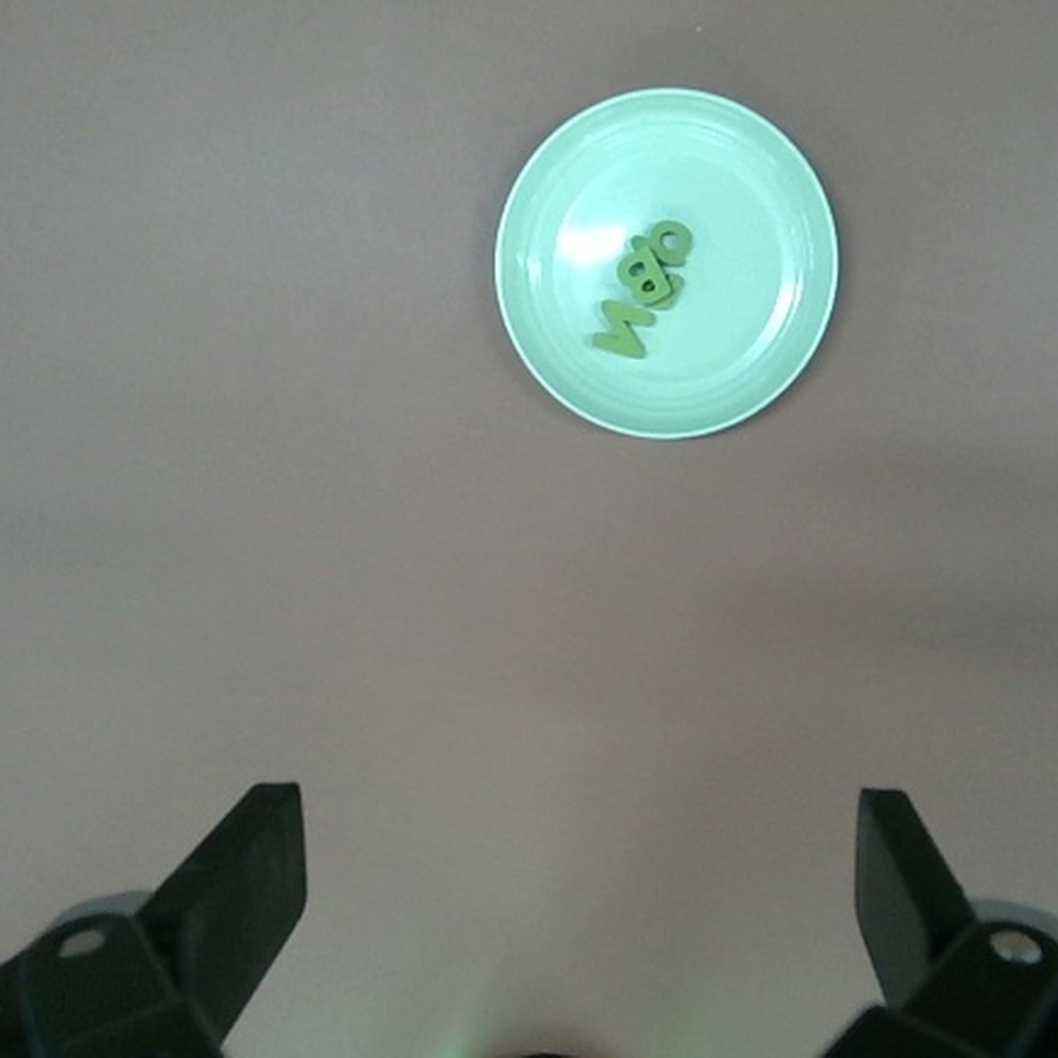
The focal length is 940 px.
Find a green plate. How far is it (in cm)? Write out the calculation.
Location: (666, 154)
Edges: (666, 90), (666, 438)
Size in the image = 438 - 90 = 348 px
Physical size ≈ 19.9 cm
Distance = focal length × physical size / size in the image = 940 × 19.9 / 348 = 53.8 cm
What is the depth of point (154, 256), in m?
0.587
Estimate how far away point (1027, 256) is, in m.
0.559
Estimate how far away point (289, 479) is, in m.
0.607
